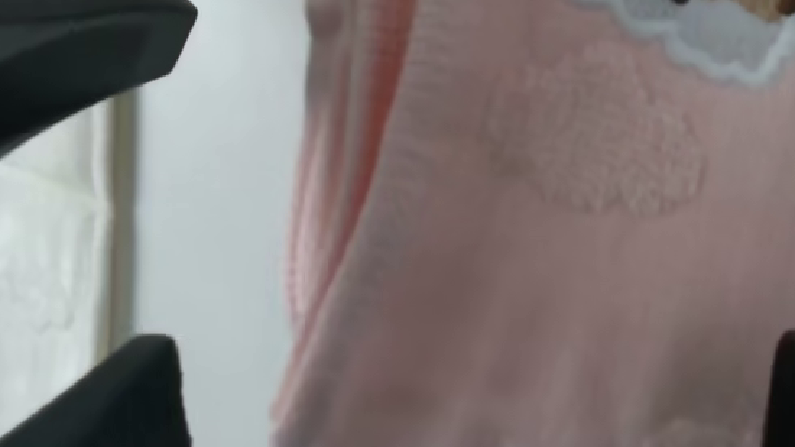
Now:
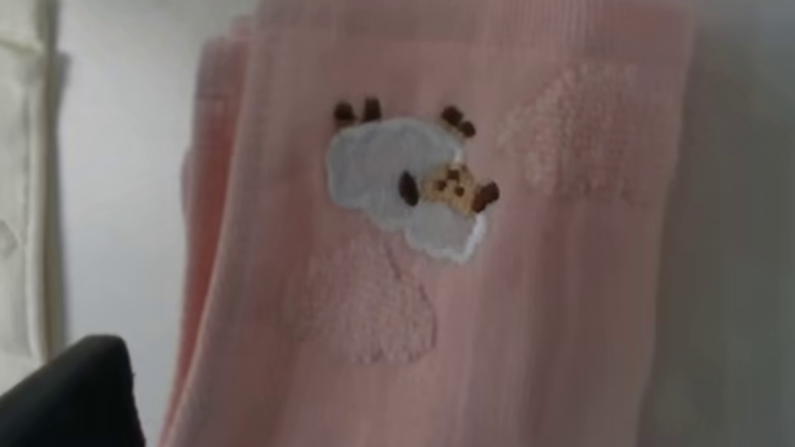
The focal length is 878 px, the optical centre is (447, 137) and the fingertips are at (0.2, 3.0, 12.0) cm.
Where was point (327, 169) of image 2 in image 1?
out of view
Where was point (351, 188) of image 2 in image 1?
out of view
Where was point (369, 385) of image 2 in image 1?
[598, 239]
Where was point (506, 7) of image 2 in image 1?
out of view
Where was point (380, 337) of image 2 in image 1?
[620, 178]
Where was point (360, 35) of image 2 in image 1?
out of view
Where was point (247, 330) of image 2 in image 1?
[441, 153]
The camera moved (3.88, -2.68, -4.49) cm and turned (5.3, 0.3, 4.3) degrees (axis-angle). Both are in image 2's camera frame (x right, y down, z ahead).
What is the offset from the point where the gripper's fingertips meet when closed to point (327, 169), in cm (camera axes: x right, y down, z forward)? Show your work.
Same point in image 1: out of view, so can't triangulate
Depth by eye: about 18.8 cm
Right of the camera = (x - centre x) * depth / focal length = (327 - 447) * 18.8 / 878 = -2.6 cm
Down from the camera = (y - centre y) * depth / focal length = (169 - 137) * 18.8 / 878 = 0.7 cm
Offset = (right, down, depth) - fingertips = (-2.6, 0.7, 18.8) - (0.2, 3.0, 12.0) = (-2.8, -2.3, 6.8) cm
Between the fingers? no
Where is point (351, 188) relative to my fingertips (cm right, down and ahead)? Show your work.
Same point in image 1: out of view, so can't triangulate
Depth by eye: about 18.8 cm
Right of the camera = (x - centre x) * depth / focal length = (351 - 447) * 18.8 / 878 = -2.1 cm
Down from the camera = (y - centre y) * depth / focal length = (188 - 137) * 18.8 / 878 = 1.1 cm
Offset = (right, down, depth) - fingertips = (-2.1, 1.1, 18.8) - (0.2, 3.0, 12.0) = (-2.3, -1.9, 6.8) cm
Between the fingers? no
